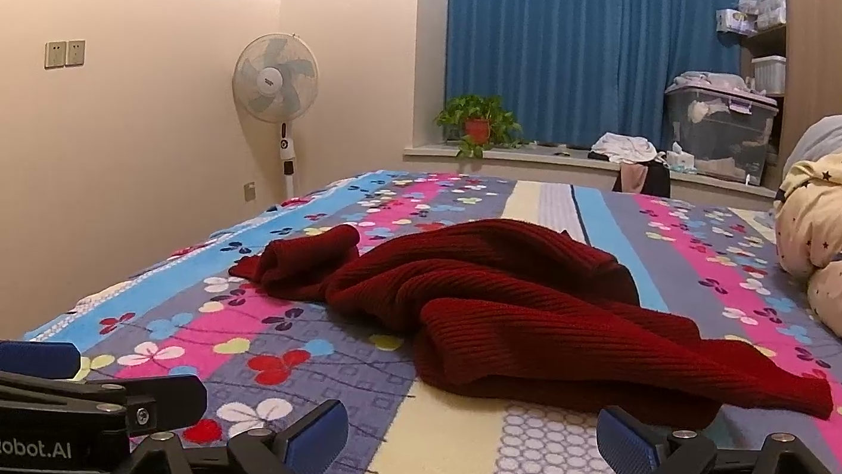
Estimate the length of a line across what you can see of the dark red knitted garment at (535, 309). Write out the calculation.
Actual size ≈ 16.6 cm
Edges: (522, 399), (548, 229)
Size in the image = √((548 - 522)² + (399 - 229)²) = 172 px
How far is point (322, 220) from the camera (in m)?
0.986
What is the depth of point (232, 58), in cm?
168.1
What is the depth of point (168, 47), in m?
1.298
